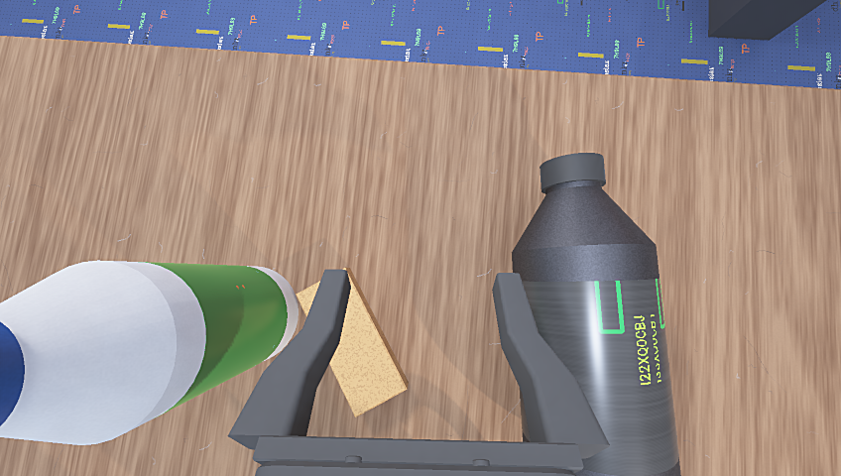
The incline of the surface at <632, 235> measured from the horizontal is 40°.
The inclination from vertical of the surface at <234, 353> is 0°.
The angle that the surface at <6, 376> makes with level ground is 90°.
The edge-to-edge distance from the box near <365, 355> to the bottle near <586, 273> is 2 inches.
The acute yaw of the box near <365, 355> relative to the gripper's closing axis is 60°.
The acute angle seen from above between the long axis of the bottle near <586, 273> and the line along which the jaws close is 87°.
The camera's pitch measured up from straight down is 7°.
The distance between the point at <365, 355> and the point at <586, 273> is 5 inches.
